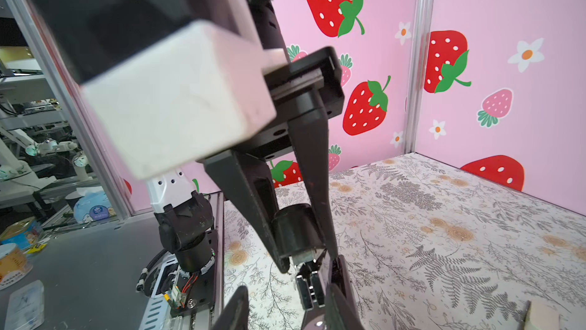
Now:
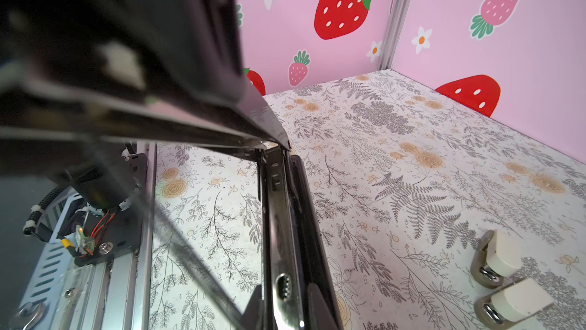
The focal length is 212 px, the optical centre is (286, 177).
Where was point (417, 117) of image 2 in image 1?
[444, 194]
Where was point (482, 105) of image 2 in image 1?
[509, 180]
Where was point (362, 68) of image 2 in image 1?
[388, 152]
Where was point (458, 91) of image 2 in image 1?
[482, 168]
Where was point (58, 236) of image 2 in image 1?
[157, 293]
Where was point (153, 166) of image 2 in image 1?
[221, 239]
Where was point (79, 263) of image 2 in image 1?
[173, 314]
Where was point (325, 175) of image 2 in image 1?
[362, 247]
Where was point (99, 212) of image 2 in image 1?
[186, 274]
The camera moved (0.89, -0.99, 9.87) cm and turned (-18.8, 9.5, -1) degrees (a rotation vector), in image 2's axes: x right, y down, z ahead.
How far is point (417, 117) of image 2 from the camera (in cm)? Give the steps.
Match in image 1: (444, 194)
Lens distortion: small
With the camera's turn undone = (444, 194) rotated by (18.8, -9.5, 1) degrees = (398, 127)
Disparity in x = 398 - 417 = -19 px
Pixels from centre = 398 - 286 = 112 px
Depth = (focal length × move right - pixels from centre × move ahead) / disparity = (212 × 0.89 - 112 × 9.87) / (-19) = (188.68 - 1105.44) / (-19) = -916.76 / (-19) = 48.3 cm
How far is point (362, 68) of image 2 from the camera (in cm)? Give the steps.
Match in image 1: (388, 152)
Lens distortion: small, but non-square pixels can throw off triangulation
Depth ≈ 73.3 cm
